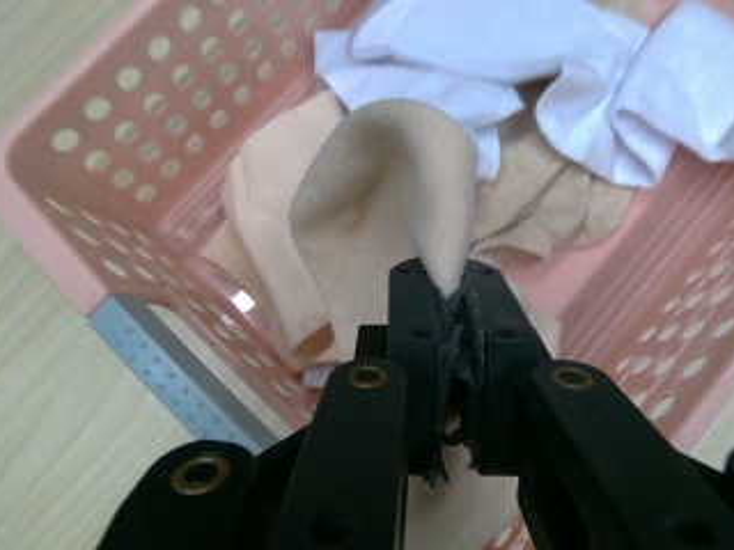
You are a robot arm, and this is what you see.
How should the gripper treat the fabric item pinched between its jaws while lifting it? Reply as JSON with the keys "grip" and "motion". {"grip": "firm enough to keep the soft fabric from slipping", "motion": "lift slowly so it does not drag other items along"}
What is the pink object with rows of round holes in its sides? It is a plastic basket.
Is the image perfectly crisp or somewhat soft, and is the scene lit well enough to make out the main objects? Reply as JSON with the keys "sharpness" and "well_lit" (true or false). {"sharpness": "somewhat soft", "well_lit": true}
At what distance from the camera does the point at [404, 269] appear? 11.7 cm
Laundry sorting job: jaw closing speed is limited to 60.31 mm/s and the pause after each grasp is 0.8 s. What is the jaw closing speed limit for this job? 60.31 mm/s
